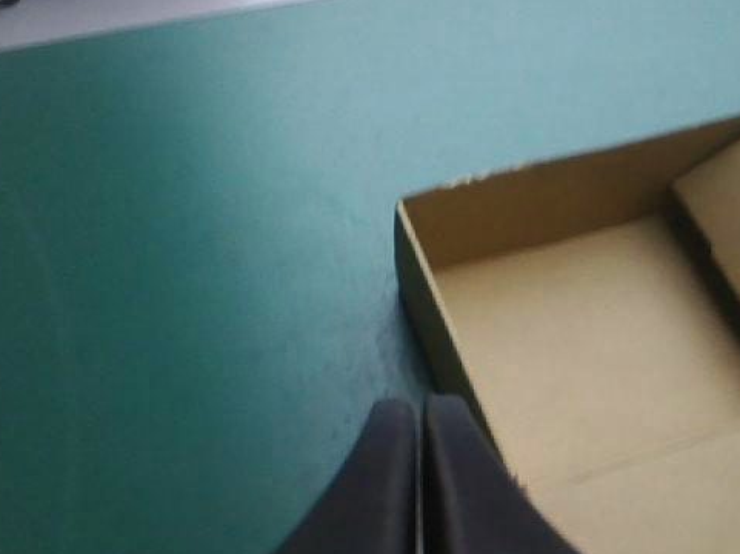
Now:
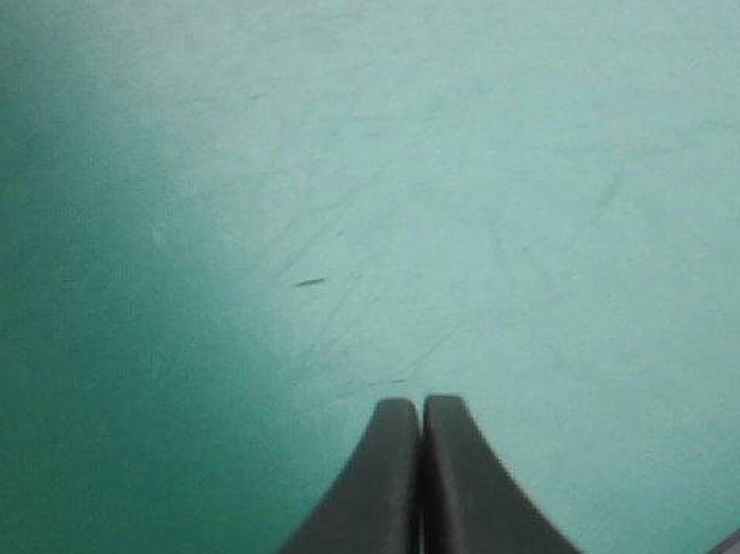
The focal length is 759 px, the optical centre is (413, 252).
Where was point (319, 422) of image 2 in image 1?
out of view
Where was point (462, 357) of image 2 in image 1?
out of view
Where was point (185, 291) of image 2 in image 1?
out of view
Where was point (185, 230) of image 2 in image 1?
out of view
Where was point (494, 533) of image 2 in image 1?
on the gripper
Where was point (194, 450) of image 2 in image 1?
out of view
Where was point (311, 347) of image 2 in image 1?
out of view
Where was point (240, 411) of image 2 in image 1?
out of view
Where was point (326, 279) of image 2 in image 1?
out of view
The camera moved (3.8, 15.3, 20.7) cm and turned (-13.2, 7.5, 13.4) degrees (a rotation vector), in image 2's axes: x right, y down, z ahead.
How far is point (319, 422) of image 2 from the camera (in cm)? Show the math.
In image 1: out of view, so can't triangulate
Depth ~ 19.0 cm
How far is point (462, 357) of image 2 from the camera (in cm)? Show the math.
In image 1: out of view, so can't triangulate
Depth ~ 19.7 cm
